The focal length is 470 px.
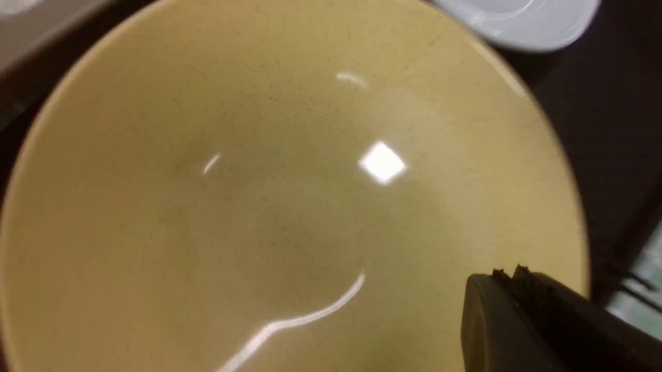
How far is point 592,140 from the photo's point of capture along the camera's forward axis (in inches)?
11.96

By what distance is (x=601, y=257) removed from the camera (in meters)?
0.293

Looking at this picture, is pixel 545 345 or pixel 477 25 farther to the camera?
pixel 477 25

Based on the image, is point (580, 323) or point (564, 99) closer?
point (580, 323)

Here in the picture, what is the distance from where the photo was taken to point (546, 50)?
0.284 metres

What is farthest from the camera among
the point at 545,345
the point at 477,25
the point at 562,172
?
the point at 477,25

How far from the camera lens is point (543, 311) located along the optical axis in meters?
0.099

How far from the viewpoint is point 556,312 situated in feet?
0.323

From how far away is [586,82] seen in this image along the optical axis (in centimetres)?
30.9

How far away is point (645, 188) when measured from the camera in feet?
1.004

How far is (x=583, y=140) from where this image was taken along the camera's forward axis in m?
0.302

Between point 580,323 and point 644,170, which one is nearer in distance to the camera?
point 580,323

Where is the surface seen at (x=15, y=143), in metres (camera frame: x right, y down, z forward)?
(-0.157, -0.024, 0.233)

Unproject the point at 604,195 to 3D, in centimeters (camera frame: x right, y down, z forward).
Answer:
(17.4, 0.2, 30.0)

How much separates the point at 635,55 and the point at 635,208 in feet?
0.349

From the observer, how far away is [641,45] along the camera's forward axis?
32.1cm

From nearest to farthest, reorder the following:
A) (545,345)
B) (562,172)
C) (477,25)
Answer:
(545,345) → (562,172) → (477,25)

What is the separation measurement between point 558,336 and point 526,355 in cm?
1.2

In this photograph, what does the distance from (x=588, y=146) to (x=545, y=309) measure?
0.242 m

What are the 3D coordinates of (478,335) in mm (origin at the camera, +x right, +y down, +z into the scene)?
(32, 32, 103)

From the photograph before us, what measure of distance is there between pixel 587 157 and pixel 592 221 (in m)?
0.041

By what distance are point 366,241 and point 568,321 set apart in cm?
15.8

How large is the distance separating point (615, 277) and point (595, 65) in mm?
139
